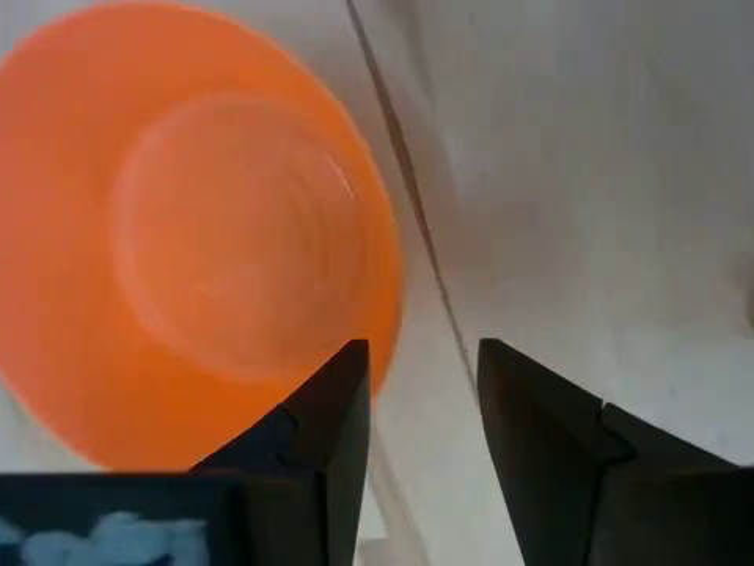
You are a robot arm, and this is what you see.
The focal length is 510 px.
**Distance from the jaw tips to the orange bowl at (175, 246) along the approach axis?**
About 6 centimetres.

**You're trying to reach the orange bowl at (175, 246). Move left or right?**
Left.

